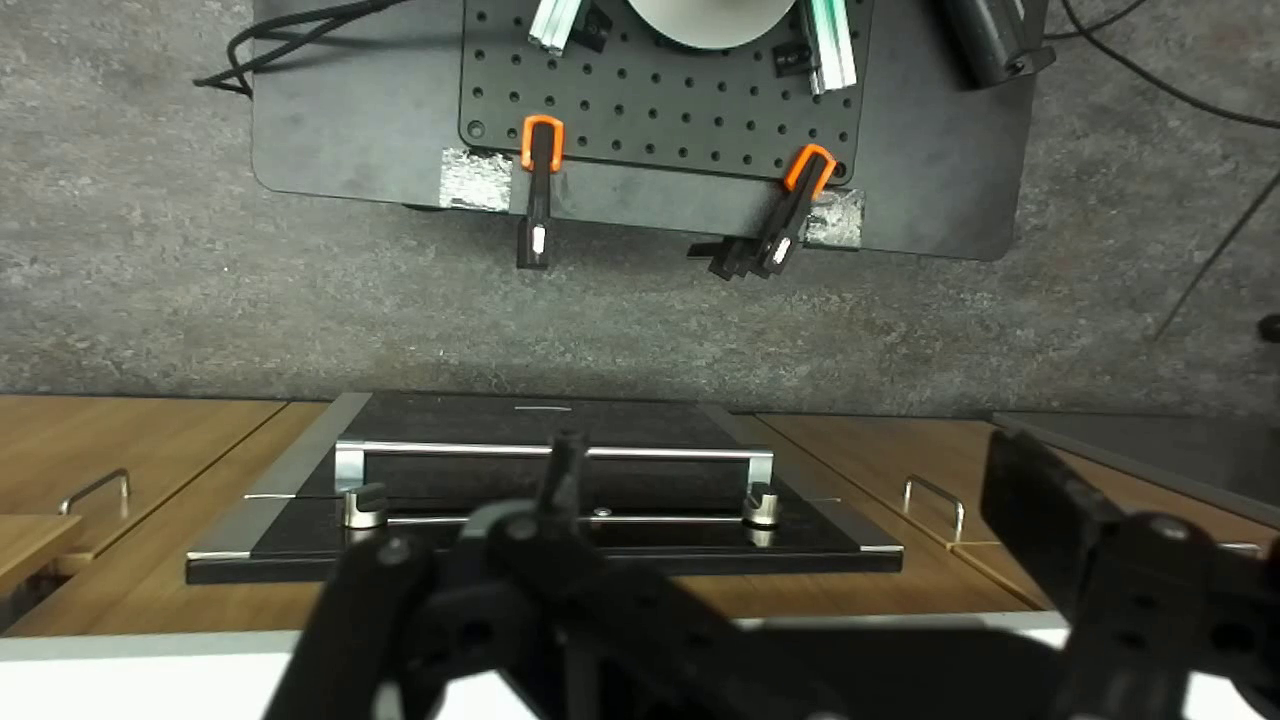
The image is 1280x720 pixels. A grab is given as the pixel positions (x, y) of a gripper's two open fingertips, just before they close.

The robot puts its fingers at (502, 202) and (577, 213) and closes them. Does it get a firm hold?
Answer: Yes

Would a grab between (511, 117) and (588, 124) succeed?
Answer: No

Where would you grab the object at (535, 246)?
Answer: [[514, 192], [562, 195]]

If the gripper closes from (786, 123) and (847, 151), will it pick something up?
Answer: No

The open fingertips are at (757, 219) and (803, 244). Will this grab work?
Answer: Yes

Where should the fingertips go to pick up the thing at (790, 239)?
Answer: [[767, 196], [811, 223]]

